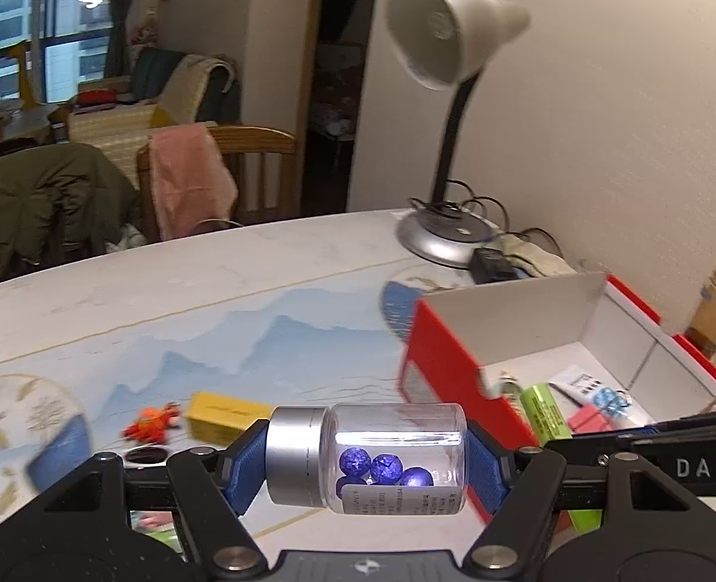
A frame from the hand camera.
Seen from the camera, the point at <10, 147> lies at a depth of 227 cm.
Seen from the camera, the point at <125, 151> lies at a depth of 162 cm.
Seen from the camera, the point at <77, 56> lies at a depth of 333 cm.
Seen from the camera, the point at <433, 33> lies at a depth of 46 cm.
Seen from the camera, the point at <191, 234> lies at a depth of 114 cm.
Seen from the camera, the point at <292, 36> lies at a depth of 187 cm.
